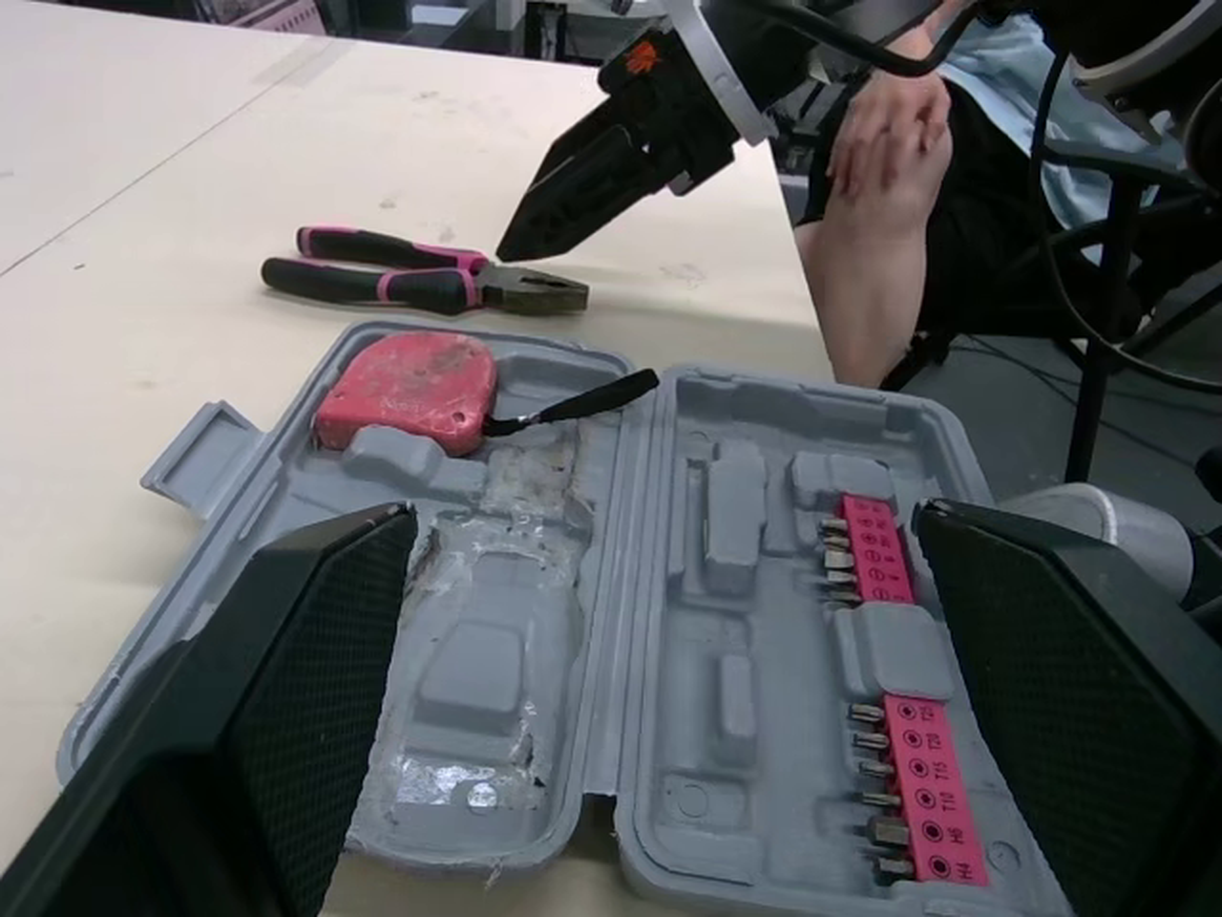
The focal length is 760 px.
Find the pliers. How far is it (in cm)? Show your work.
Location: (447, 281)
Opposite edges: (269, 257), (586, 291)
Apparent span = √((586 − 269)² + (291 − 257)²) = 319 px
Physical span ≈ 15.0 cm
Distance = focal length × physical span ÷ apparent span = 760 × 15.0 ÷ 319 = 35.7 cm
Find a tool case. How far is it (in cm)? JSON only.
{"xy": [625, 631], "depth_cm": 20.8}
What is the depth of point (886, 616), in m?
0.212
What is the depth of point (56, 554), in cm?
23.7
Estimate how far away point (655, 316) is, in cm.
37.2
